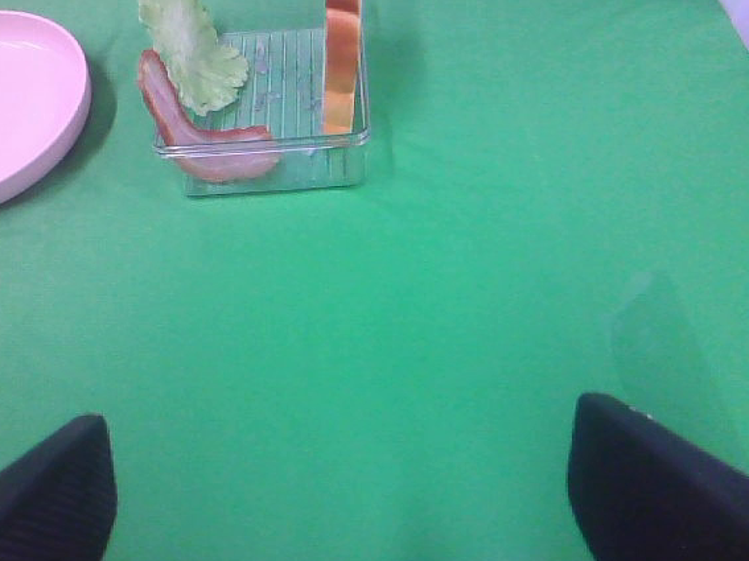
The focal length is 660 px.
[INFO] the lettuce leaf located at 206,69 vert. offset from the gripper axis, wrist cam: 4.3 centimeters up
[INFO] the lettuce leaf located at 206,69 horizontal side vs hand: left
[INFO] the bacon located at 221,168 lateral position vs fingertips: 6.1 centimeters to the left
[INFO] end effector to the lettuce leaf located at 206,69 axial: 40.8 centimeters
